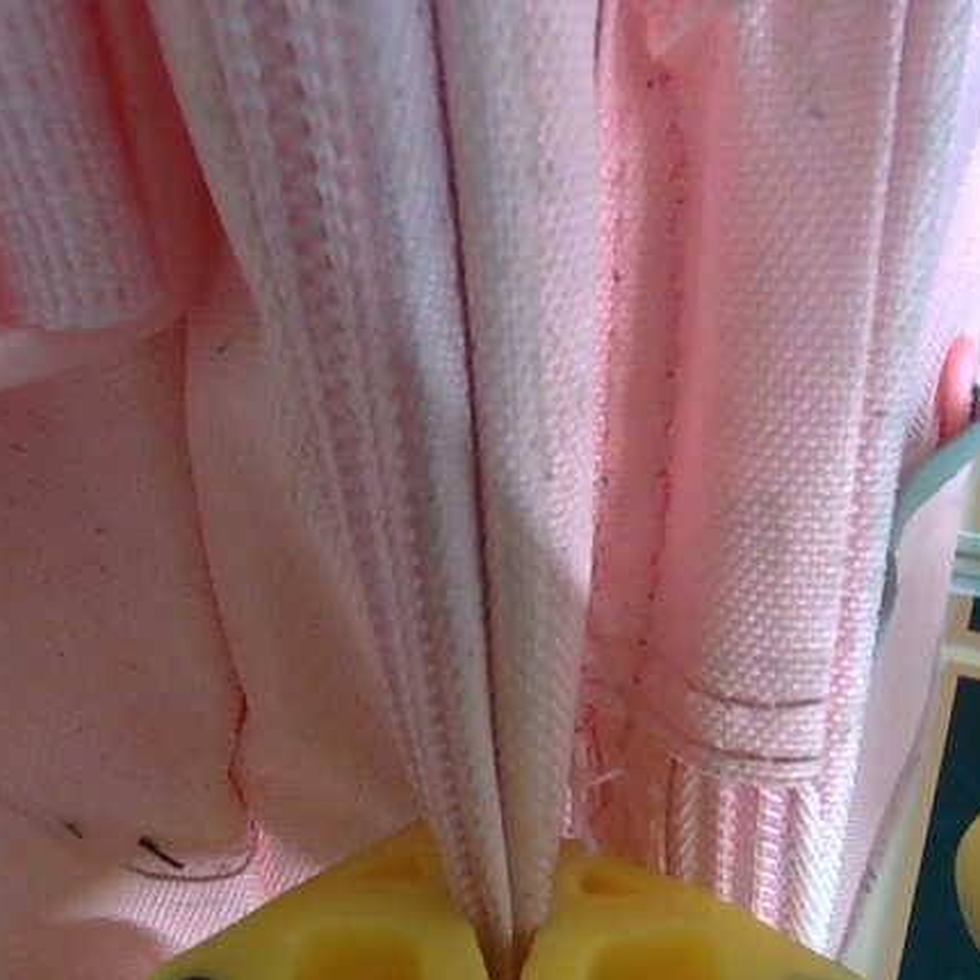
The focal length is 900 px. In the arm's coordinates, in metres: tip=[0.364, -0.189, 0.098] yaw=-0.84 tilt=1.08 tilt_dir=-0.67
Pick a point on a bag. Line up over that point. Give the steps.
Bag: pixel (468, 477)
Where the gripper would land: (307, 808)
Error right in the picture ≈ -0.017 m, ignoring height (the point only appears right of the landing spot because of the viewpoint)
Error up in the picture ≈ 0.046 m
Picture right, in the arm's axes = (cos(yaw), sin(yaw)) = (cos(-0.84), sin(-0.84)) = (0.667, -0.745)
Picture up, in the arm's axes = (-sin(yaw), cos(yaw)) = (0.745, 0.667)
Move = error right · picture right + error up · picture up = -0.017 · (0.667, -0.745) + 0.046 · (0.745, 0.667) = (0.023, 0.043) m
Goal = tip + move = (0.364, -0.189) + (0.023, 0.043) = (0.387, -0.146) m
Length of the move = √(0.023² + 0.043²) = 0.049 m
Lined up before moving (within 0.02 m)? 0.049 ≥ 0.02, so no
